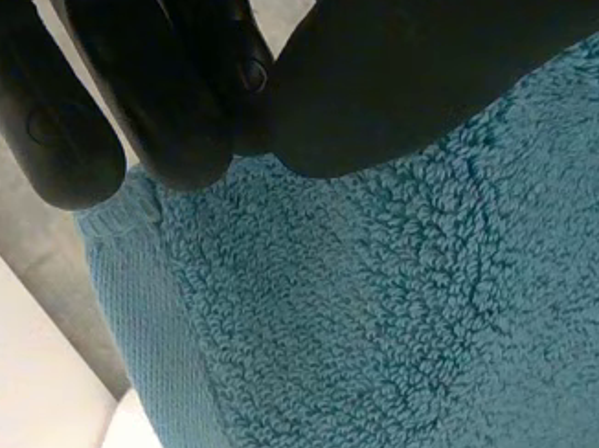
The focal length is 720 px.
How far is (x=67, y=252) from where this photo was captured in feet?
2.044

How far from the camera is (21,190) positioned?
605 millimetres

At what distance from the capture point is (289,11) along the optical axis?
594mm

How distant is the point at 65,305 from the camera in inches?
24.81

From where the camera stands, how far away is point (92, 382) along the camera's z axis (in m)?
0.618
